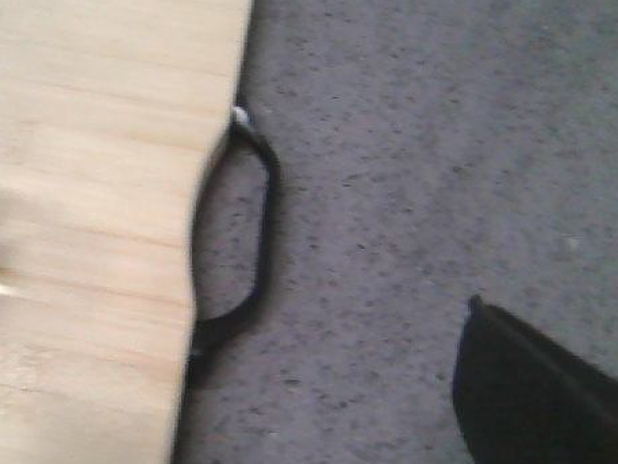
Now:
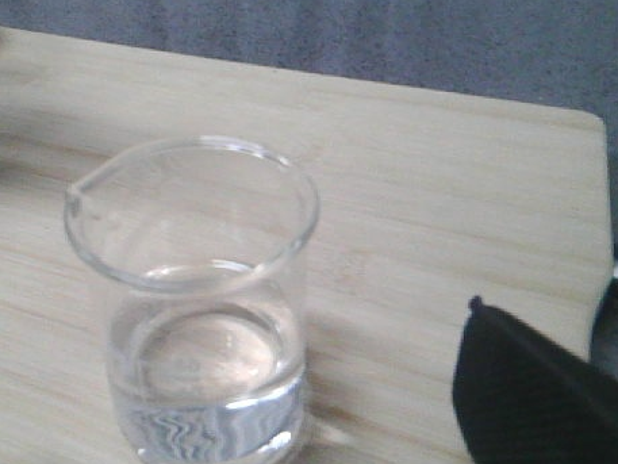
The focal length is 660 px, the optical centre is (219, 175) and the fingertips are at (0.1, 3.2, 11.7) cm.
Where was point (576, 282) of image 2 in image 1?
[199, 132]
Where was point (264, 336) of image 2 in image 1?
out of view
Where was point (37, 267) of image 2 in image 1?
out of view
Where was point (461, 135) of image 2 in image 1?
out of view
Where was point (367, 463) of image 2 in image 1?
[16, 304]
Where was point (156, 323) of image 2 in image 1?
out of view
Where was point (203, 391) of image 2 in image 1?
out of view
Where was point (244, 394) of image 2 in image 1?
out of view
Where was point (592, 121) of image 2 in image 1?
out of view
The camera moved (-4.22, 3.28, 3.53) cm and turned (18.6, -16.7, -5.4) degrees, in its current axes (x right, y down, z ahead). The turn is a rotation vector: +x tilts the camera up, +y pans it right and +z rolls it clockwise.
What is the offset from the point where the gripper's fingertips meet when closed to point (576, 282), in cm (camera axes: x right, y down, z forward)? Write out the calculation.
In image 1: (199, 132)
Lens distortion: small
With the camera's turn undone = (199, 132) rotated by (-18.6, 16.7, 5.4) degrees = (393, 362)
Shift in x = 393 − 576 = -183 px
Pixels from centre = 393 − 219 = 174 px
Depth = (focal length × move right − pixels from centre × move ahead) ÷ shift = (660 × (-4.22) − 174 × 3.53) ÷ (-183) = (-2785.2 − 614.22) ÷ (-183) = -3399.42 ÷ (-183) = 18.6 cm
Right of the camera ≈ 9.9 cm
Down from the camera ≈ 3.0 cm
Offset = (right, down, depth) − fingertips = (9.9, 3.0, 18.6) − (0.1, 3.2, 11.7) = (9.8, -0.2, 6.9) cm
Would the fingertips close on that exact spot? no
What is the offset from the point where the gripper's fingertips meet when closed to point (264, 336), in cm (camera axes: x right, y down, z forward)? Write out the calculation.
In image 1: out of view, so can't triangulate
Estimated depth ≈ 16.5 cm
Right of the camera = (x − centre x) × depth ÷ focal length = (264 − 219) × 16.5 ÷ 660 = 1.1 cm
Down from the camera = (y − centre y) × depth ÷ focal length = (336 − 175) × 16.5 ÷ 660 = 4.0 cm
Offset = (right, down, depth) − fingertips = (1.1, 4.0, 16.5) − (0.1, 3.2, 11.7) = (1.0, 0.8, 4.8) cm
Would the fingertips close on that exact spot? no
